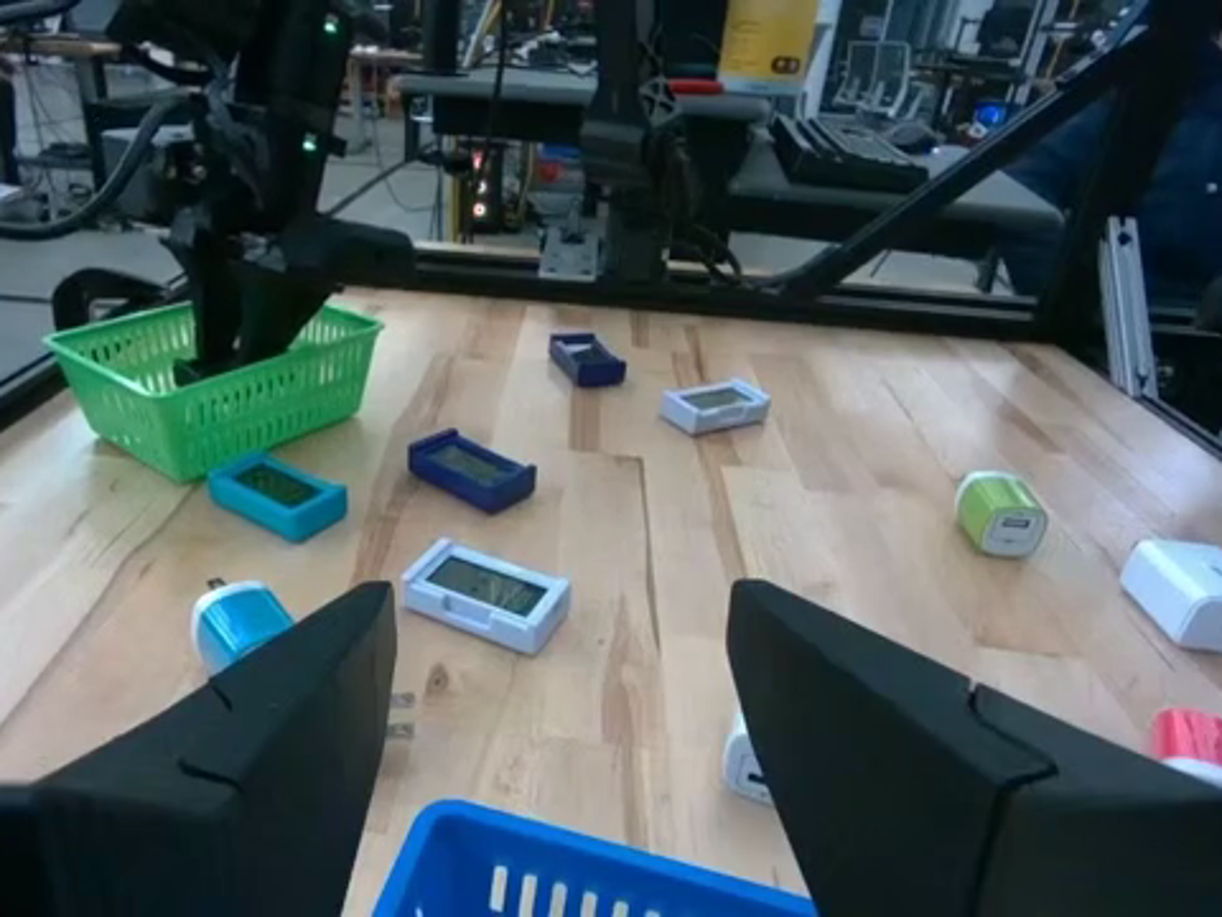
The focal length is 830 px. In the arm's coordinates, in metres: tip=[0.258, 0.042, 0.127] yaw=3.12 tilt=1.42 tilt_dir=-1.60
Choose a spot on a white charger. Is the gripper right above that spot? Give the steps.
White charger: pixel (1213, 607)
Where the gripper would land: below the image
Gap right in the image ≈ 0.287 m
Gap up in the image ≈ 0.178 m
Image right, in the arm's axes = (cos(yaw), sin(yaw)) = (cos(3.12), sin(3.12)) = (-1.000, 0.022)
Image up, in the arm's axes = (-sin(yaw), cos(yaw)) = (-0.022, -1.000)
Move = gap right × image right + gap up × image up = 0.287 × (-1.000, 0.022) + 0.178 × (-0.022, -1.000) = (-0.291, -0.172) m
Goal = tip + move = (0.258, 0.042) + (-0.291, -0.172) = (-0.033, -0.130) m
Length of the move = √((-0.291)² + (-0.172)²) = 0.338 m
Lined up (within 0.02 m)? 0.338 ≥ 0.02, so no
